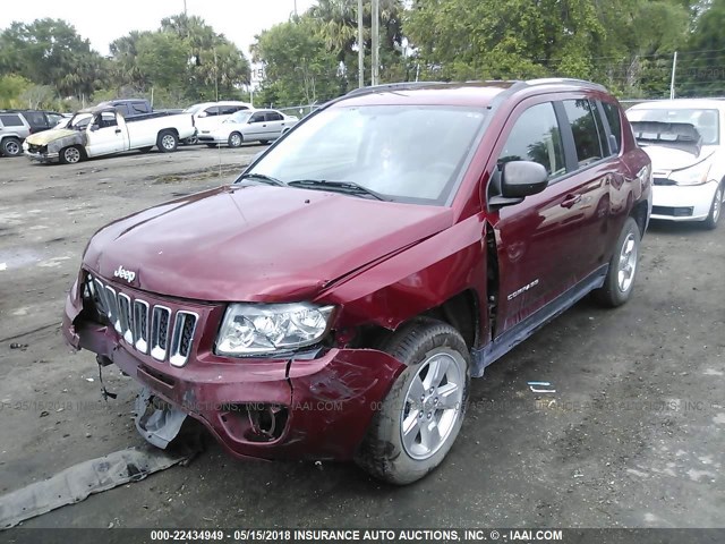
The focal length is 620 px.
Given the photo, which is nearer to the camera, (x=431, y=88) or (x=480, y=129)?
(x=480, y=129)

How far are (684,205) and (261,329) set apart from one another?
7060 millimetres

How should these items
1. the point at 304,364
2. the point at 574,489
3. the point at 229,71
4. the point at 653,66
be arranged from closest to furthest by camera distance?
the point at 304,364 → the point at 574,489 → the point at 653,66 → the point at 229,71

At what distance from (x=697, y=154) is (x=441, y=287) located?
22.0 feet

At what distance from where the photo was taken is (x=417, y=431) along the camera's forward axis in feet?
9.70

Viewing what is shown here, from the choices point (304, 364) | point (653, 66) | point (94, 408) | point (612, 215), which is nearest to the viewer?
point (304, 364)

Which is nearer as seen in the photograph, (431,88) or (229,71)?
(431,88)

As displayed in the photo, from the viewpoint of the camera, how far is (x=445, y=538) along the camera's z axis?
8.64 ft

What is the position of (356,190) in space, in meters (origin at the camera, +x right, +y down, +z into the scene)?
(-0.03, -0.44, 3.36)

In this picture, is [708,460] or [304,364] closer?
[304,364]

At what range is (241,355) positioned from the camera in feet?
8.11

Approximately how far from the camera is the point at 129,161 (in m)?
19.2

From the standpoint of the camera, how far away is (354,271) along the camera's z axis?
2.58m

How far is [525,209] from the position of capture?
3508 mm

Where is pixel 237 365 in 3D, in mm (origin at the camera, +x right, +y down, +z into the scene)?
(-497, 371, 2445)

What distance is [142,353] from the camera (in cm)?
271

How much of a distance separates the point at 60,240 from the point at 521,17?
14.8 meters

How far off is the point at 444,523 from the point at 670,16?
26.9 meters

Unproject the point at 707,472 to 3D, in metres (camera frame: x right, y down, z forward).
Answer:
(1.71, 0.99, 3.05)

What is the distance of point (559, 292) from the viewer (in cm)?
411

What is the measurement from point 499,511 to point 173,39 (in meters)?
43.5

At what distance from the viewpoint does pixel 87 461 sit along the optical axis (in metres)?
3.17

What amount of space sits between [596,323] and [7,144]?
23.3 m
